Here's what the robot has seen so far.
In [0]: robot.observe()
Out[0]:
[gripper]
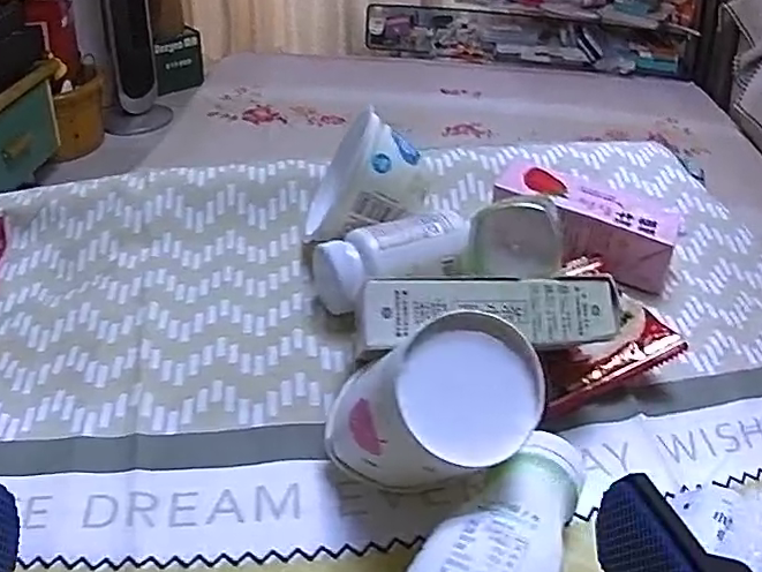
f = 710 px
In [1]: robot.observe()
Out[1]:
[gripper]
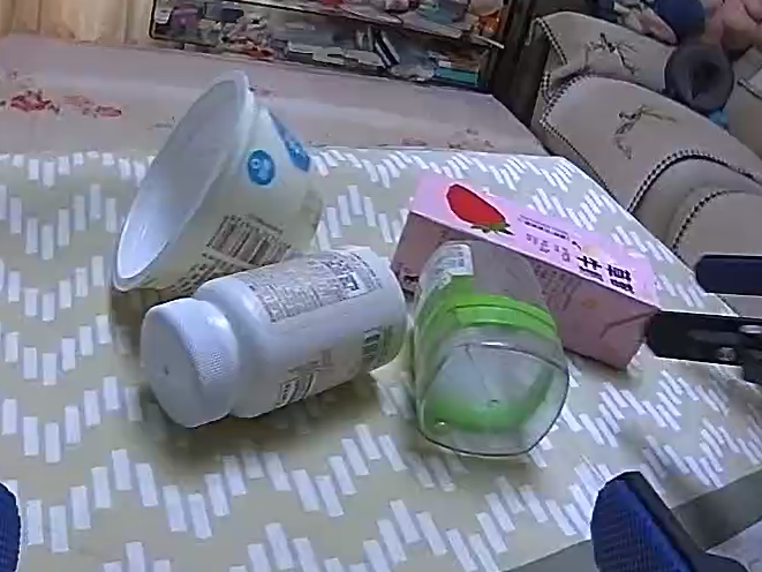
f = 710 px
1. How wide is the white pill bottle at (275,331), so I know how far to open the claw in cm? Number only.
4.3
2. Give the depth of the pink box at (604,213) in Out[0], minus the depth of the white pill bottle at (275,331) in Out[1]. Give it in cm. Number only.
19.6
